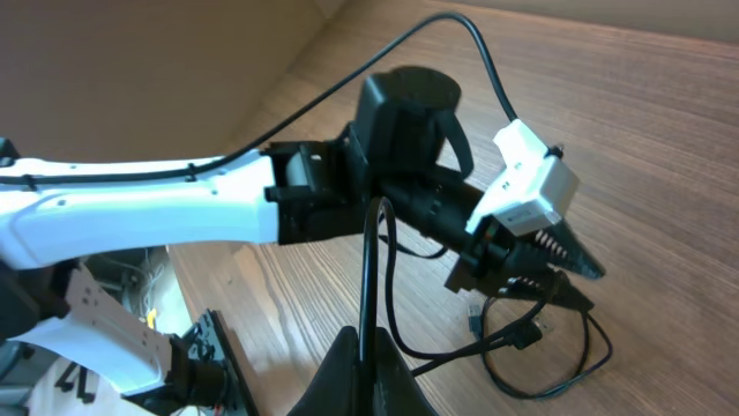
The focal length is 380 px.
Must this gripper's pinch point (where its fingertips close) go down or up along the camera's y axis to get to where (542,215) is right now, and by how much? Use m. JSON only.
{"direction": "up", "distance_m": 0.030}

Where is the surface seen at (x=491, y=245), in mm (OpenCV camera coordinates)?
(90, 27, 268)

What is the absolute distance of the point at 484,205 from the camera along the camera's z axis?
0.258 metres

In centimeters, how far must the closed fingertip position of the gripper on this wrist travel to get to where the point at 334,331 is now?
46.0

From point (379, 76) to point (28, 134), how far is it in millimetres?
798

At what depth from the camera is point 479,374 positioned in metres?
0.406

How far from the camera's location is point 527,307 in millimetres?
409

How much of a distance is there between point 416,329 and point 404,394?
428 mm

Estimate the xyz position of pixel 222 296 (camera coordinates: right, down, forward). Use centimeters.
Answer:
(-26.8, 16.6, 69.7)

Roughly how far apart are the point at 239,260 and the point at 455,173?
53.0cm

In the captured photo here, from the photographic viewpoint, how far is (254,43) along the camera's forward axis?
87.8 centimetres

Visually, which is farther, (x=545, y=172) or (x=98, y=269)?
(x=98, y=269)

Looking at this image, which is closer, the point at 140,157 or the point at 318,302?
the point at 318,302

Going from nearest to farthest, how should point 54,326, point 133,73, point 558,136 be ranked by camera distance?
point 54,326
point 558,136
point 133,73

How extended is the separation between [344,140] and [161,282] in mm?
2484

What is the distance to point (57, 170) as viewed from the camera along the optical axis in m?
0.243

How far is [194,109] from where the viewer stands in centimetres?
86.9

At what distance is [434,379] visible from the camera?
428mm

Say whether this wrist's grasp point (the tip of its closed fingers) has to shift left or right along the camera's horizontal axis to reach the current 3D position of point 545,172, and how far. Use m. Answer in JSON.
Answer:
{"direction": "right", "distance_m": 0.108}

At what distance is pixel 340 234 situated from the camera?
0.997ft

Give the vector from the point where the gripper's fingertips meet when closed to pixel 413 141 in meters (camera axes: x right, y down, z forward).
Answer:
(0.035, -0.083, 0.178)

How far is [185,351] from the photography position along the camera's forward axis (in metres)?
0.513

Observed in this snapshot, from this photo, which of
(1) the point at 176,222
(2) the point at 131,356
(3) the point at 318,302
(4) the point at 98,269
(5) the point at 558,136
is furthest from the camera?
(4) the point at 98,269

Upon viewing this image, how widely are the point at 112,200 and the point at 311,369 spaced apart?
0.373 metres

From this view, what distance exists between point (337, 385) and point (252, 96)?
965mm

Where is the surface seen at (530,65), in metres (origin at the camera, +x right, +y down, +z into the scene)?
(0.244, -0.210, 0.550)

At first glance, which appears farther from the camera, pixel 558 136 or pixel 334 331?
pixel 334 331
